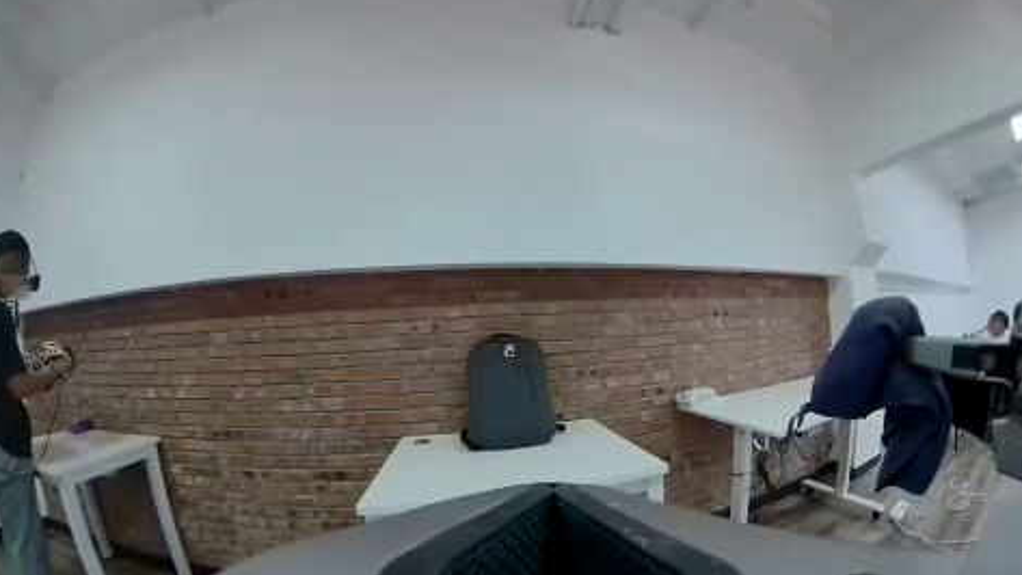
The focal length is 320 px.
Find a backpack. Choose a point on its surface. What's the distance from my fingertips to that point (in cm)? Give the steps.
Where the fingertips would meet: pixel (563, 478), depth ≈ 11.0 cm
Backpack: pixel (506, 368), depth ≈ 114.2 cm
Forward = object depth - fingertip depth = 114.2 - 11.0 = 103.2 cm
Right of the fingertips ≈ -12.9 cm
Down from the fingertips ≈ 8.7 cm
Total distance = √(forward² + right² + down²) = √(103.2² + (-12.9)² + 8.7²) = 104.4 cm
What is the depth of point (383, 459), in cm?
118.3
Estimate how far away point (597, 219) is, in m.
1.271
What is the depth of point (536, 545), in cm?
9.4
